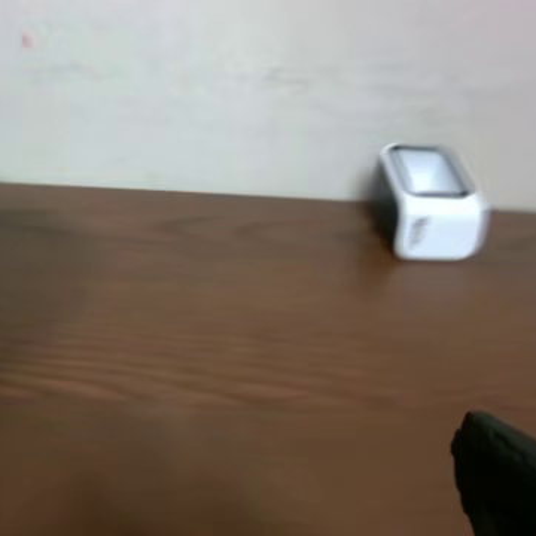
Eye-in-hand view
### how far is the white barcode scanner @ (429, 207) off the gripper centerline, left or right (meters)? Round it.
Approximately 0.21 m right.

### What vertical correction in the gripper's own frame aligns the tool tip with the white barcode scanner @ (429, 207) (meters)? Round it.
It's 0.08 m down in the gripper's frame.

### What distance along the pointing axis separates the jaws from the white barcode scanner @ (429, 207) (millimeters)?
About 386 mm along the axis.

